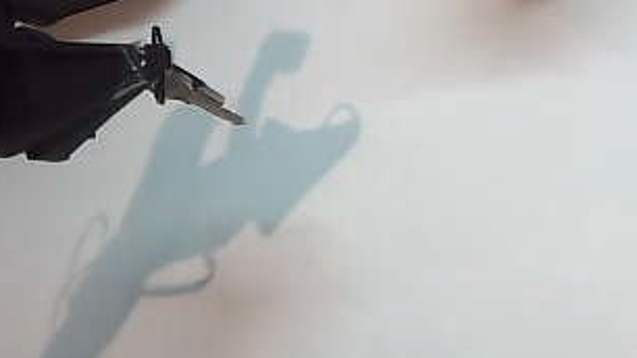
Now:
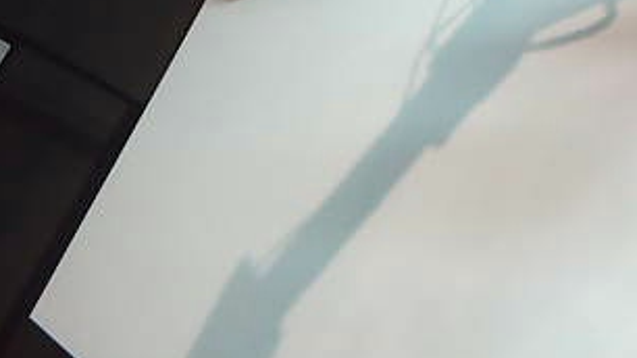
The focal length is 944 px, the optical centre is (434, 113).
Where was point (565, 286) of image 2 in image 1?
[368, 314]
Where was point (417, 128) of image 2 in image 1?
[221, 171]
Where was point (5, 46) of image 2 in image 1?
out of view
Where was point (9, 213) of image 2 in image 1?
out of view
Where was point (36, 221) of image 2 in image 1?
out of view
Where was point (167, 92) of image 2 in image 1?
out of view
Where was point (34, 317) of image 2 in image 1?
out of view
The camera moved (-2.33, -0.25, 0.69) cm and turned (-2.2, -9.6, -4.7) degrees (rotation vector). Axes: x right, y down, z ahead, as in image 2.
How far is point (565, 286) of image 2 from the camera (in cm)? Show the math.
Same point in image 1: (368, 314)
Lens distortion: small
Corrected for the turn = (368, 314) rotated by (2.2, 9.6, 4.7) degrees = (512, 277)
Disparity in x = 512 - 565 = -53 px
Pixels from centre = 512 - 434 = 78 px
Depth = (focal length × move right - pixels from centre × move ahead) / disparity = (944 × (-2.33) - 78 × 0.69) / (-53) = (-2199.52 - 53.82) / (-53) = -2253.34 / (-53) = 42.5 cm
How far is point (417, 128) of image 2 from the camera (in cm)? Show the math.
Same point in image 1: (221, 171)
Lens distortion: small
Corrected for the turn = (221, 171) rotated by (2.2, 9.6, 4.7) degrees = (380, 123)
Disparity in x = 380 - 417 = -37 px
Pixels from centre = 380 - 434 = -54 px
Depth = (focal length × move right - pixels from centre × move ahead) / disparity = (944 × (-2.33) - (-54) × 0.69) / (-37) = (-2199.52 - (-37.26)) / (-37) = -2162.26 / (-37) = 58.4 cm
